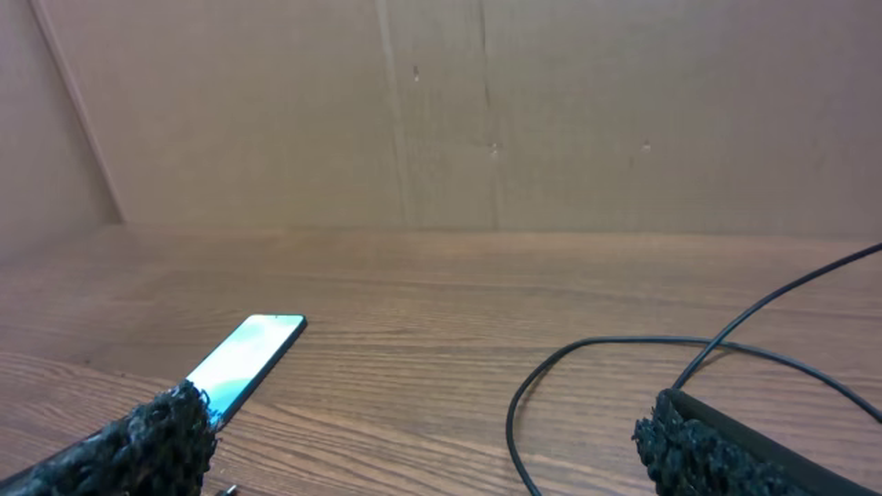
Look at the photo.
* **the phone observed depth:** 410 mm.
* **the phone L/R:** Left.
